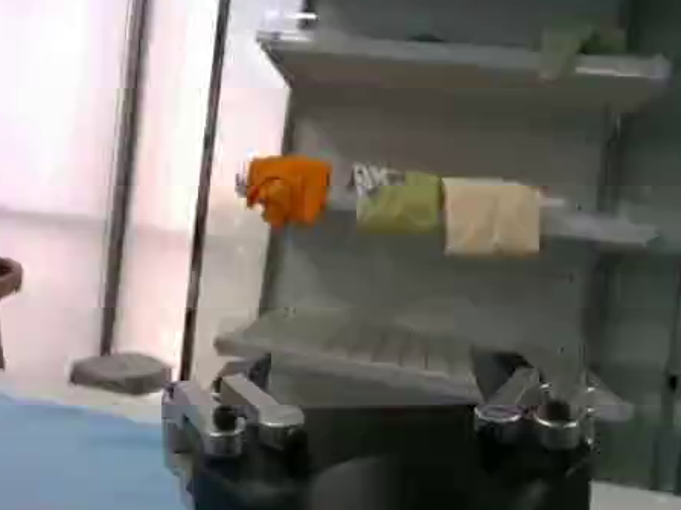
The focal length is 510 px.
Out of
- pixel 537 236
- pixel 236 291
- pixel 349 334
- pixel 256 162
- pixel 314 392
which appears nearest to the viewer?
pixel 537 236

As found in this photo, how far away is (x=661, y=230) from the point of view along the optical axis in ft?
3.218

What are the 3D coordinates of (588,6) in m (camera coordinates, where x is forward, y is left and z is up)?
(1.338, -0.678, 0.677)

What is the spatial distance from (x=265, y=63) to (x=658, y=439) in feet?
5.044

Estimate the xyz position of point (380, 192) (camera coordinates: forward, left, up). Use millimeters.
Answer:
(1075, -85, 133)

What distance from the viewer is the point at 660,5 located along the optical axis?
1.136m

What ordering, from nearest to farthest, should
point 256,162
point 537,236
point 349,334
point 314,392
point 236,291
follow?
point 537,236, point 256,162, point 349,334, point 314,392, point 236,291

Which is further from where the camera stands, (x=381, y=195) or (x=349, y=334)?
(x=349, y=334)

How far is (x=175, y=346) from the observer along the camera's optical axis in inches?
72.79

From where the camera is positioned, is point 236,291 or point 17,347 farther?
point 17,347

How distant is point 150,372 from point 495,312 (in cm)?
107.9

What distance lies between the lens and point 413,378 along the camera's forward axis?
3.491 feet

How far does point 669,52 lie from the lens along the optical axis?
1.046 m

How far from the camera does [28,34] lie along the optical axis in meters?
1.965

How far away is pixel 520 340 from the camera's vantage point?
4.536 feet

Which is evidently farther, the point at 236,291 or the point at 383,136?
the point at 236,291

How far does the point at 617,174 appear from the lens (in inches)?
51.24

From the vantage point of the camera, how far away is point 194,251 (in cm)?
106.6

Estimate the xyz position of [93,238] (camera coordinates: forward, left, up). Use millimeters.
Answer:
(1940, 931, 63)

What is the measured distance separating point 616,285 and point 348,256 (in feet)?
2.391

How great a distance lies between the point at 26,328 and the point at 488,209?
6.139 ft

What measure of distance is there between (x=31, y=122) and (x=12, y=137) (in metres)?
0.101

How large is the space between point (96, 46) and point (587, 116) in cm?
171.9
